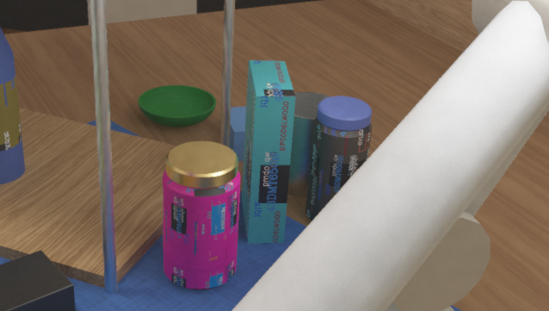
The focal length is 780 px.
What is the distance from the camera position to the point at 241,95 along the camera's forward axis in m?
1.13

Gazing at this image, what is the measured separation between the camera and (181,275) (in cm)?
72.6

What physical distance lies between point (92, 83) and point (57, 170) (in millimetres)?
275

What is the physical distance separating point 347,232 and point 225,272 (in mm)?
304

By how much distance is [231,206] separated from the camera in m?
0.70

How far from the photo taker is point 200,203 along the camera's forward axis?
68.4 cm

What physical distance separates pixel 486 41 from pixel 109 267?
1.279 ft

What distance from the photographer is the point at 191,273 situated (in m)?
0.72

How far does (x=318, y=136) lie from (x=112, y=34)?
2.053 feet

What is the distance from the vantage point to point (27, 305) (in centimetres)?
66.1

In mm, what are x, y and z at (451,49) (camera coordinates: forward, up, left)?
(1352, 185, -310)

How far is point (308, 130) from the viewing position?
33.58 inches

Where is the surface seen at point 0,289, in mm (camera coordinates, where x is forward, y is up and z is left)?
(673, -114, 232)

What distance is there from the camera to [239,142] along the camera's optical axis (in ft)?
3.11

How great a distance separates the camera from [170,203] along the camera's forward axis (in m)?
0.70

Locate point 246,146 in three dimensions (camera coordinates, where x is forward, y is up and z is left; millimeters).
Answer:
(820, 9, 29)
